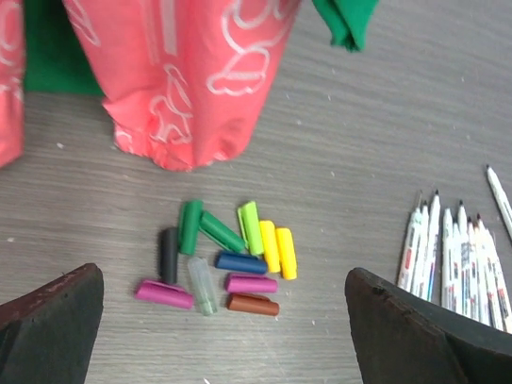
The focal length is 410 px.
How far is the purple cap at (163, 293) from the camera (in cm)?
29.8
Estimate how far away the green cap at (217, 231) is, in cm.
31.7
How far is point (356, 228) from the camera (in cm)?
36.5
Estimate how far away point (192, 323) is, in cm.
30.6
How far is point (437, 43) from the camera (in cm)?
42.5
